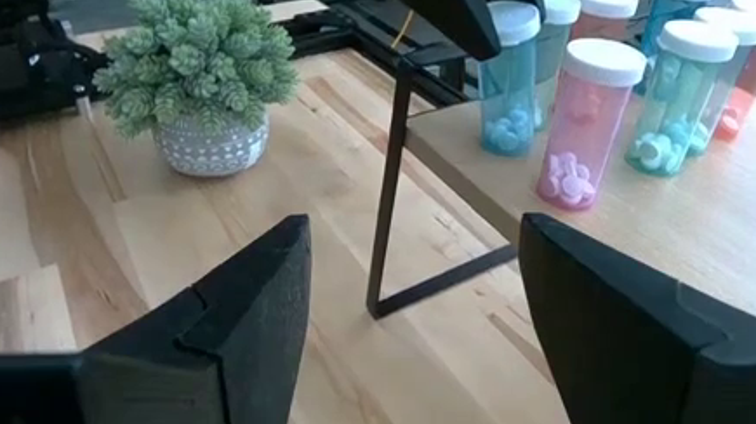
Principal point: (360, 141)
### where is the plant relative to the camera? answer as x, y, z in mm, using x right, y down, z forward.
(-119, -53, 390)

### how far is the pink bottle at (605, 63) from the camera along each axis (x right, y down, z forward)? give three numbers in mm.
(76, -25, 182)

